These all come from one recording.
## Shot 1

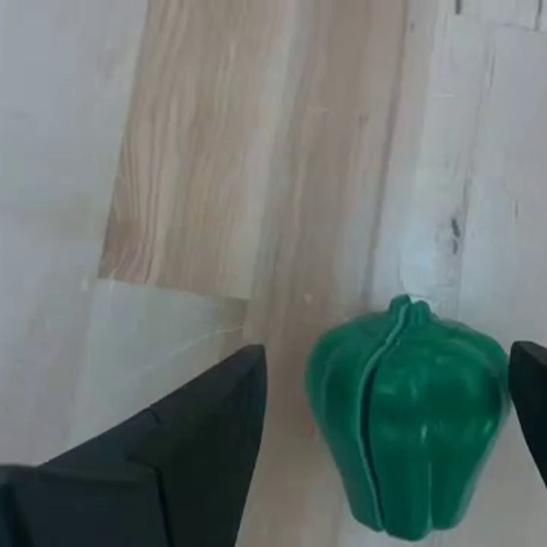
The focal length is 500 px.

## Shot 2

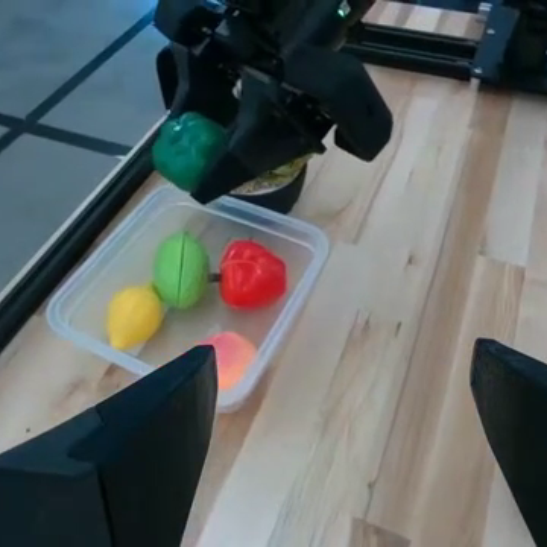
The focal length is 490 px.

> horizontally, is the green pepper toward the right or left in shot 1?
Right.
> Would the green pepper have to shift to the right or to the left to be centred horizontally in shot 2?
Right.
